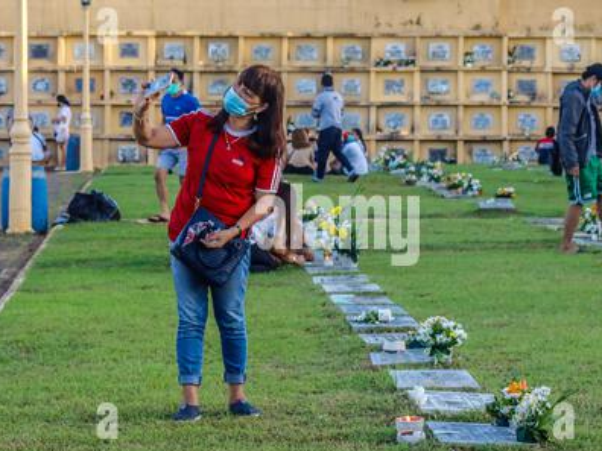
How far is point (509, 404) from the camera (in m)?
8.09
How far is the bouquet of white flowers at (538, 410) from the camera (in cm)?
779.7
